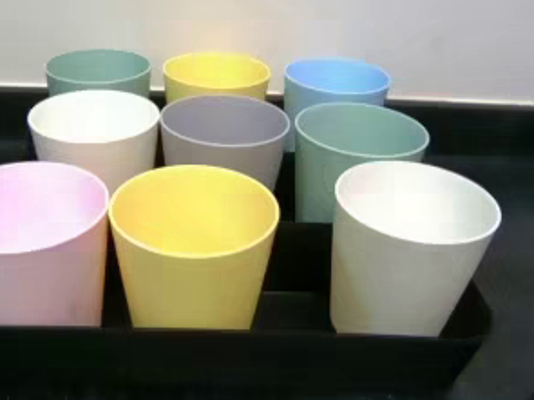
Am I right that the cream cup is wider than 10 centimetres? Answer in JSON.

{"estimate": false}

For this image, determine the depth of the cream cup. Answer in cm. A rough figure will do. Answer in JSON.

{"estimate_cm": 24}

